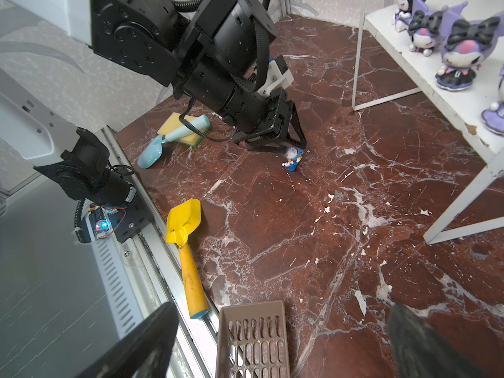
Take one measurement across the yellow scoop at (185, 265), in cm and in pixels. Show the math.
Physical size ≈ 19.0 cm
Edge pixels: (181, 203), (190, 318)
Size in pixels = sqrt((190 - 181)^2 + (318 - 203)^2) = 115 px
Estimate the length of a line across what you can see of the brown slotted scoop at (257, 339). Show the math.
Physical size ≈ 8.6 cm
Edge pixels: (218, 339), (286, 339)
Size in pixels = 286 - 218 = 68 px
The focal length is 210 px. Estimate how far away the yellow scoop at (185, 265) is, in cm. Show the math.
Distance = focal length * physical size / size in pixels = 210 * 19.0 / 115 = 34.7 cm
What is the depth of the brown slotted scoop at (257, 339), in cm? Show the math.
Distance = focal length * physical size / size in pixels = 210 * 8.6 / 68 = 26.6 cm
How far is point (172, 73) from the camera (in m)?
0.226
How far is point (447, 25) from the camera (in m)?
0.184
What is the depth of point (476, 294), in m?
0.258
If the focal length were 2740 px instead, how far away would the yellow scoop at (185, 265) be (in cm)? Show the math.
Distance = focal length * physical size / size in pixels = 2740 * 19.0 / 115 = 452.7 cm
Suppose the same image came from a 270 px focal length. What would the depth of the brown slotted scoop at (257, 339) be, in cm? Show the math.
Distance = focal length * physical size / size in pixels = 270 * 8.6 / 68 = 34.1 cm
